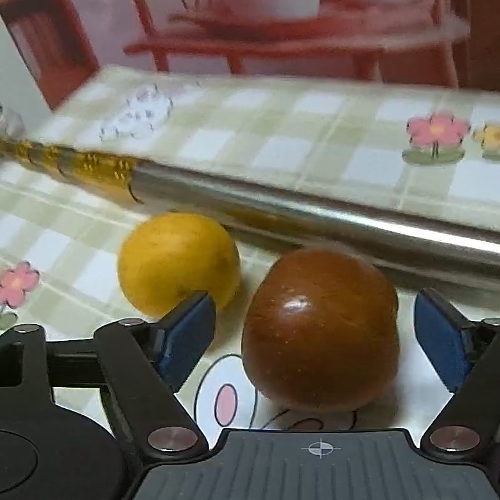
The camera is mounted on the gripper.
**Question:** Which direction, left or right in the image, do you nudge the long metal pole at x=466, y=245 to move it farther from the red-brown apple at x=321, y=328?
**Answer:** Right.

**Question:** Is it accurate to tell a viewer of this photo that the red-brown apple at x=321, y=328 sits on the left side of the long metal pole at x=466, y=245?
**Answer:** Yes.

